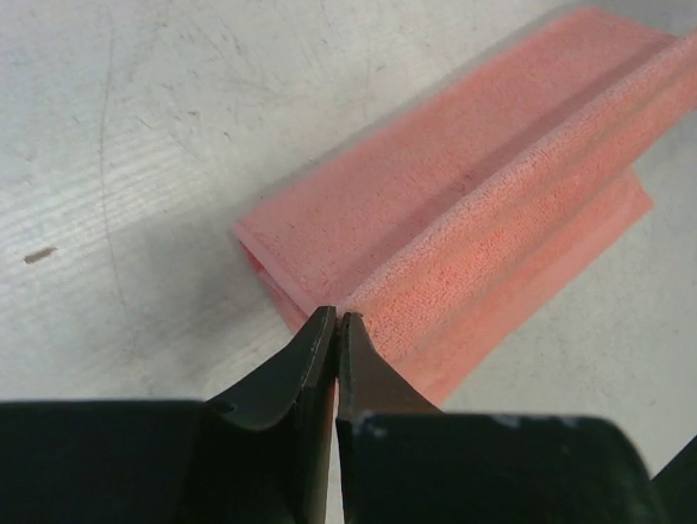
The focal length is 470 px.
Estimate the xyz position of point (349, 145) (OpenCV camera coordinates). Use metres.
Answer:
(0.000, -0.061, 0.246)

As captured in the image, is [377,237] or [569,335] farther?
[569,335]

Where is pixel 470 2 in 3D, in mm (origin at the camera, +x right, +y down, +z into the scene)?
(70, -149, 268)

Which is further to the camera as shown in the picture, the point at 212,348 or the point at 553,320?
the point at 553,320

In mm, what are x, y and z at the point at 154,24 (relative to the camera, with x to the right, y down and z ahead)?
(-86, -105, 208)

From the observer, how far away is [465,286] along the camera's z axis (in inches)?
7.24

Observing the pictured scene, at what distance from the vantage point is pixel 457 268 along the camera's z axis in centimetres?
18.0

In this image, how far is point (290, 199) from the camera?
23.2 cm

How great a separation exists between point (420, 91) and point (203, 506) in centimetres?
25.6

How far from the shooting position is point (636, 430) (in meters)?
0.347

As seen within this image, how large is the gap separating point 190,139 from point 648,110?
0.209 meters

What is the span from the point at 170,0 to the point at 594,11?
0.255 m

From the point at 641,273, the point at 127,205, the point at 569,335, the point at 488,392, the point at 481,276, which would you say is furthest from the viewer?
the point at 641,273

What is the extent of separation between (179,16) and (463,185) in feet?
0.509

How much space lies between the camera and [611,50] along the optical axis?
0.275 m

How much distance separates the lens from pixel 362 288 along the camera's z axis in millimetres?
160

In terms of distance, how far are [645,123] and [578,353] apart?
6.62 inches

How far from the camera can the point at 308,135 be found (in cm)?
23.7

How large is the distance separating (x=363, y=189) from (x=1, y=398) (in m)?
0.184

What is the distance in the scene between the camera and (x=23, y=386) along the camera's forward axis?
19.8cm

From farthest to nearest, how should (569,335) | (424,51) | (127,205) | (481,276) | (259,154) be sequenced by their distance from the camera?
1. (569,335)
2. (424,51)
3. (259,154)
4. (127,205)
5. (481,276)

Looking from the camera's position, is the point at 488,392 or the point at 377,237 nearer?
the point at 377,237

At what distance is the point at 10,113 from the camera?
0.190 m
